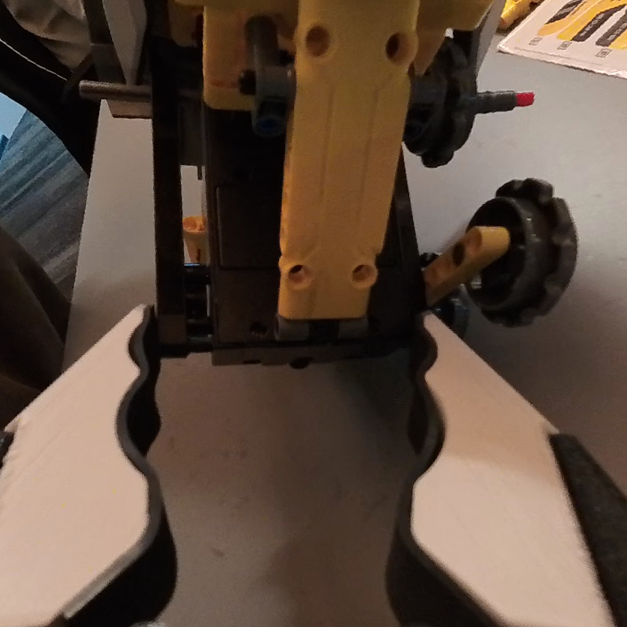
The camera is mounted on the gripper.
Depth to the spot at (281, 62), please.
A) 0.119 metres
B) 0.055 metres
A) 0.119 metres

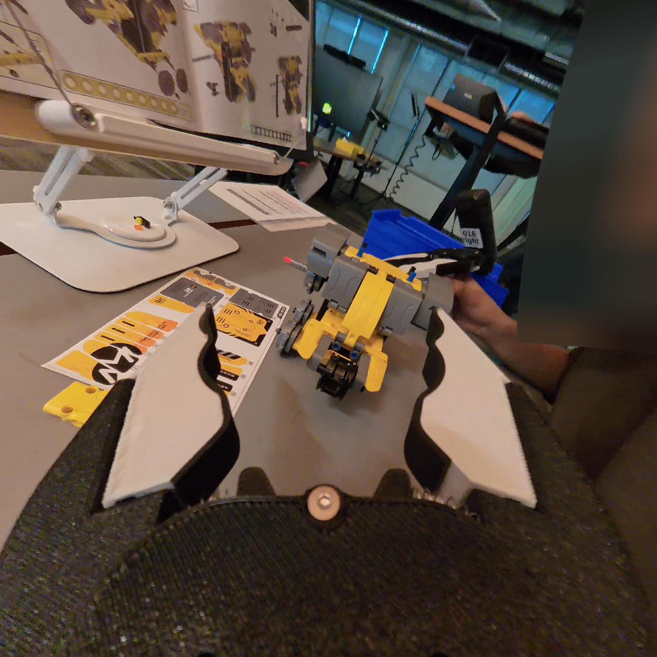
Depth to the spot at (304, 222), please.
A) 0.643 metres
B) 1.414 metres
A) 0.643 metres

